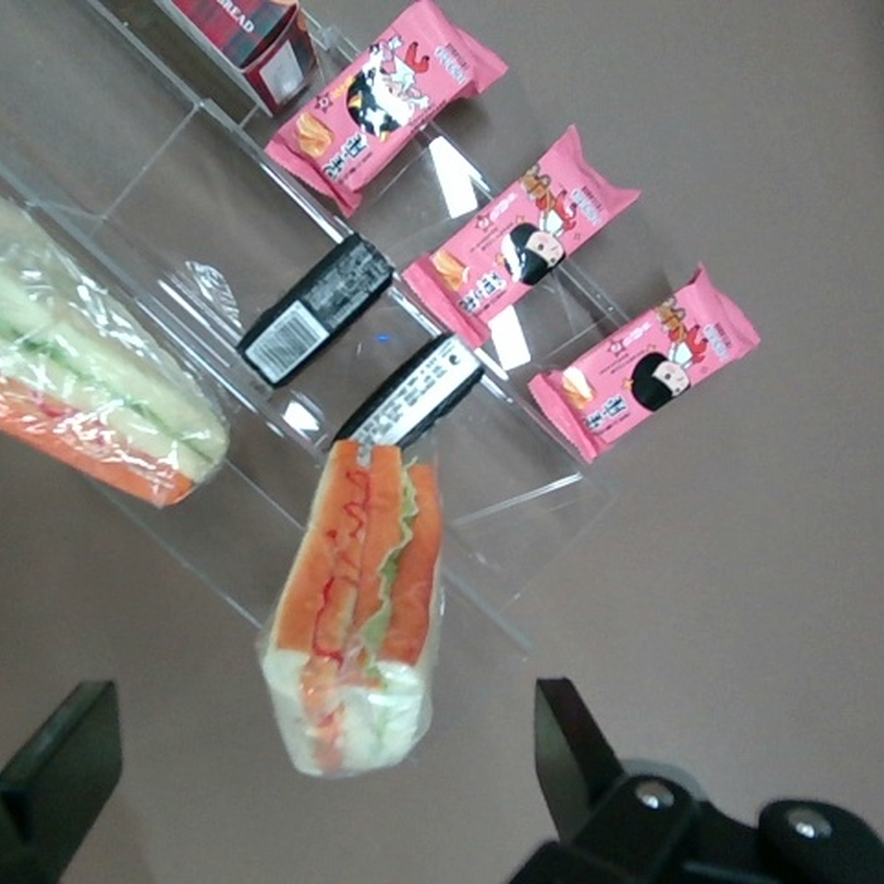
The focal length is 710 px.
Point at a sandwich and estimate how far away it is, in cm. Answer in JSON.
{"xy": [354, 608], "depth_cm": 22.1}
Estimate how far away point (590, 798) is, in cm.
10.3
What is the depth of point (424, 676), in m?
0.211
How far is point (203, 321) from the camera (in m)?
0.441
